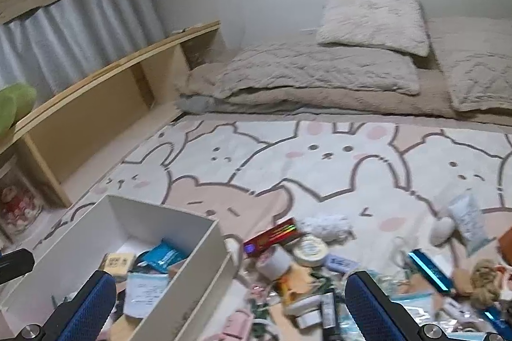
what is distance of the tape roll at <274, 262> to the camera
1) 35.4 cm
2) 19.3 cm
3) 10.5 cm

1)

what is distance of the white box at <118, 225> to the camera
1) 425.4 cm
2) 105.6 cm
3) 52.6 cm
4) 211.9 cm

3)

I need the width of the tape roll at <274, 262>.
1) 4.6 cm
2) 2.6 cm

1)

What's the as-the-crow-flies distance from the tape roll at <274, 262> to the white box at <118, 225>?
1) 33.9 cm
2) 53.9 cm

1)

